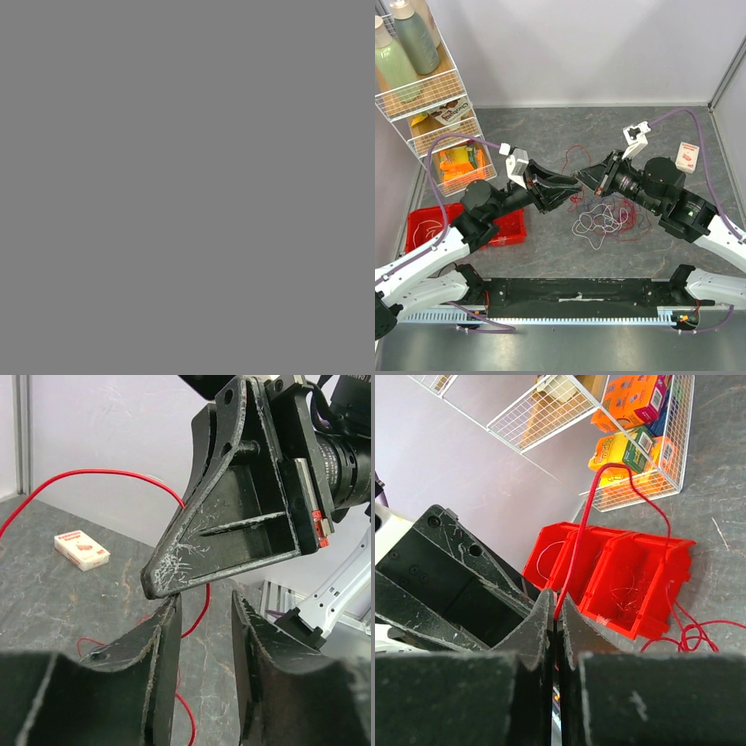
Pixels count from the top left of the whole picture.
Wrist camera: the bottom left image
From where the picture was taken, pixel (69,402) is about 0.744 meters away.
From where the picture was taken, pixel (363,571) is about 0.446 meters away.
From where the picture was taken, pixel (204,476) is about 0.154 meters away.
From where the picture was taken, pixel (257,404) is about 0.155 meters away.
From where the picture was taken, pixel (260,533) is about 0.160 meters away.
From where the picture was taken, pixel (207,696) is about 0.498 meters away.
